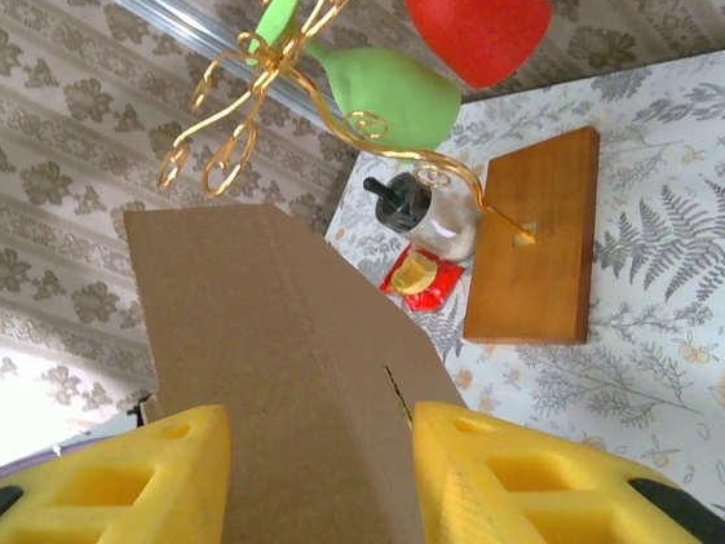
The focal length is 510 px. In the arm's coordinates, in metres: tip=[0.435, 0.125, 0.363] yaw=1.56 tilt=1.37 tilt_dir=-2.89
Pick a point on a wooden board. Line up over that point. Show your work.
Wooden board: at (547, 286)
Going straight down, the gripper lands: right of the picture
Error right in the picture ≈ -0.077 m
Error up in the picture ≈ 0.246 m
Picture right, in the arm's axes = (cos(yaw), sin(yaw)) = (cos(1.56), sin(1.56)) = (0.011, 1.000)
Picture up, in the arm's axes = (-sin(yaw), cos(yaw)) = (-1.000, 0.011)
Move = error right × picture right + error up × picture up = -0.077 × (0.011, 1.000) + 0.246 × (-1.000, 0.011) = (-0.247, -0.074) m
Goal = tip + move = (0.435, 0.125) + (-0.247, -0.074) = (0.188, 0.051) m
Length of the move = √((-0.247)² + (-0.074)²) = 0.258 m
Lined up before moving (within 0.02 m)? 0.258 ≥ 0.02, so no
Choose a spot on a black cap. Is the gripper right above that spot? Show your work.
Black cap: at (421, 209)
Going straight down, the gripper lands: right of the picture
Error right in the picture ≈ -0.134 m
Error up in the picture ≈ 0.350 m
Picture right, in the arm's axes = (cos(yaw), sin(yaw)) = (cos(1.56), sin(1.56)) = (0.011, 1.000)
Picture up, in the arm's axes = (-sin(yaw), cos(yaw)) = (-1.000, 0.011)
Move = error right × picture right + error up × picture up = -0.134 × (0.011, 1.000) + 0.350 × (-1.000, 0.011) = (-0.351, -0.130) m
Goal = tip + move = (0.435, 0.125) + (-0.351, -0.130) = (0.084, -0.005) m
Length of the move = √((-0.351)² + (-0.130)²) = 0.374 m
Lined up (within 0.02 m)? 0.374 ≥ 0.02, so no
